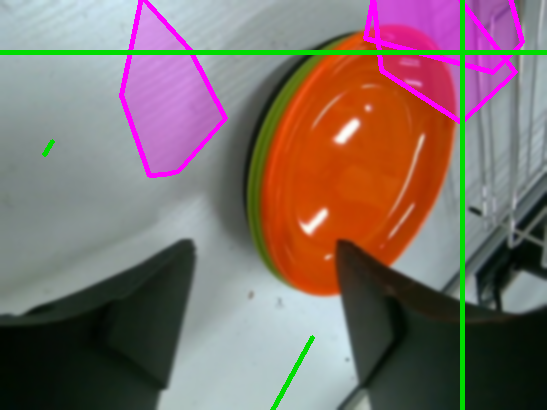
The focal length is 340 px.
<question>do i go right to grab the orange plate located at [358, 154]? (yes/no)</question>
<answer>Yes</answer>
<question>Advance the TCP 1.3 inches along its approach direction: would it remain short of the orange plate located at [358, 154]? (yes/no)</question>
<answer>Yes</answer>
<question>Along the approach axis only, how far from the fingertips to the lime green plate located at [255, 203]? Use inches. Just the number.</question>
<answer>0.7</answer>
